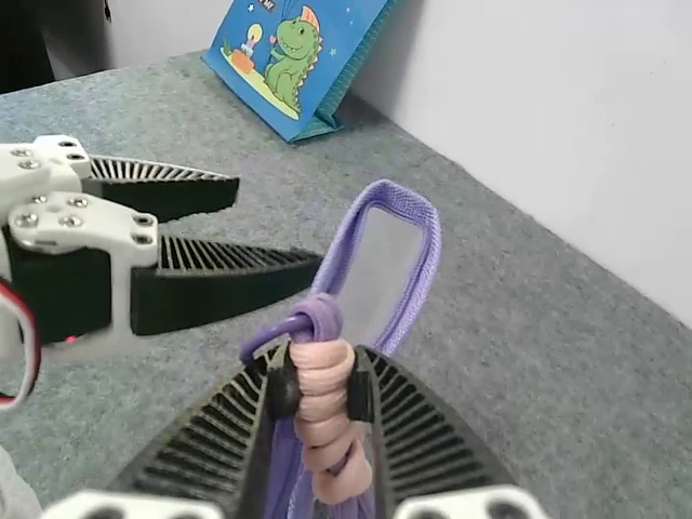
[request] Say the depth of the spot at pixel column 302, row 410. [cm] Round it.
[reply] The depth is 13 centimeters.
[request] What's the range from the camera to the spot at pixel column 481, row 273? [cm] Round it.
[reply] About 48 centimeters.
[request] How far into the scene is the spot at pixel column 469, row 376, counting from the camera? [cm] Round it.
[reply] Its depth is about 39 centimeters.
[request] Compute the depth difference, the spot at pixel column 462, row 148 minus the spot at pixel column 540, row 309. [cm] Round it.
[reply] That's about 12 centimeters.
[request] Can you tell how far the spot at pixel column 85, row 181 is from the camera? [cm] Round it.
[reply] Depth: 17 centimeters.
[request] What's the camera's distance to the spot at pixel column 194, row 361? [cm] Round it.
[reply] Maybe 37 centimeters.
